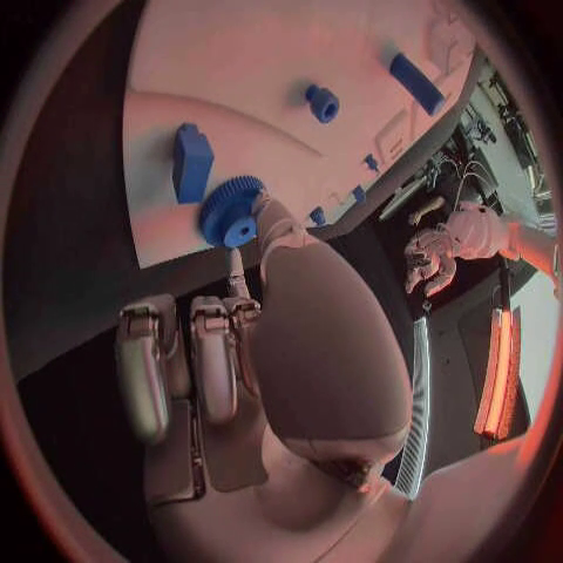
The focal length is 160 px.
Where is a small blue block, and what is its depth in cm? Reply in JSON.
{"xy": [192, 160], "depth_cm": 4.7}
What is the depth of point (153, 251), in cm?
10.1
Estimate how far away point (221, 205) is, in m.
0.10
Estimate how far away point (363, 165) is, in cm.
18.8
